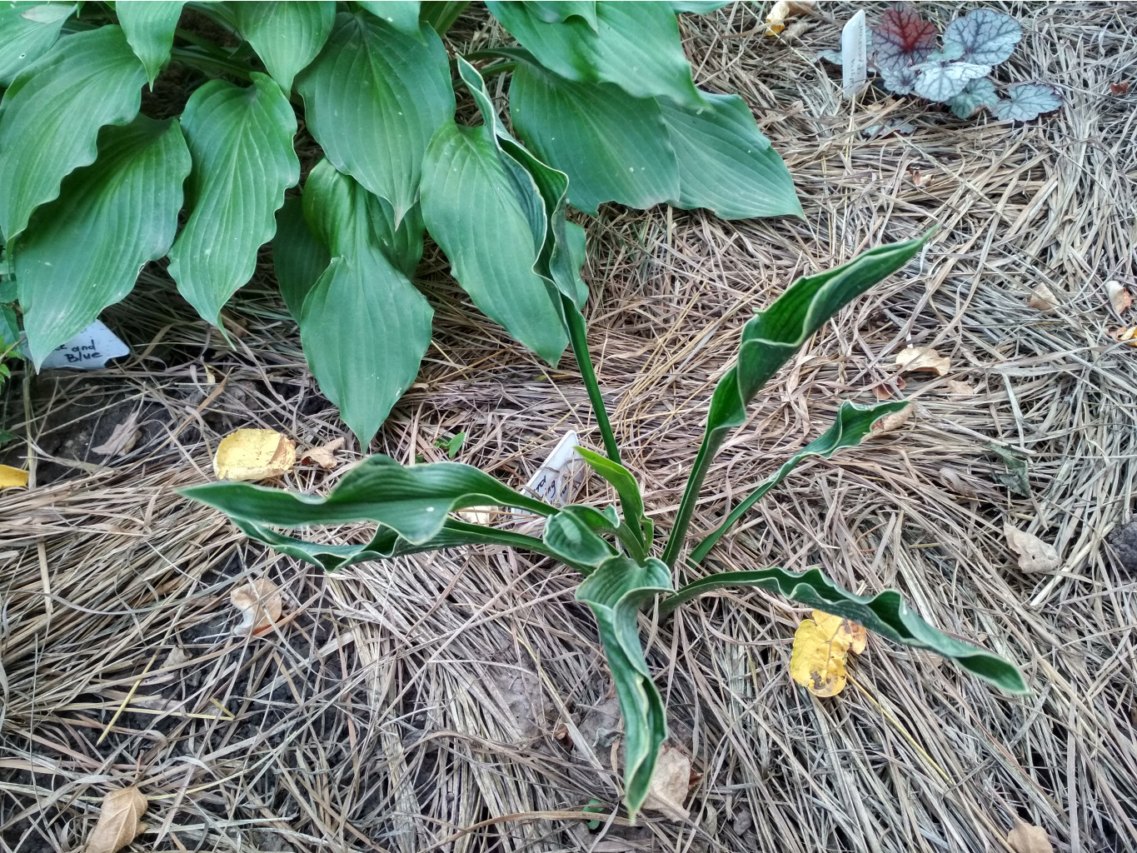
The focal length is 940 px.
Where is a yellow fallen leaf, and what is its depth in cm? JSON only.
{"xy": [825, 652], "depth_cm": 56.6}
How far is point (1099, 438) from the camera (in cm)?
65.7
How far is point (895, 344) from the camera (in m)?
0.718
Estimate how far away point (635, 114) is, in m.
0.715
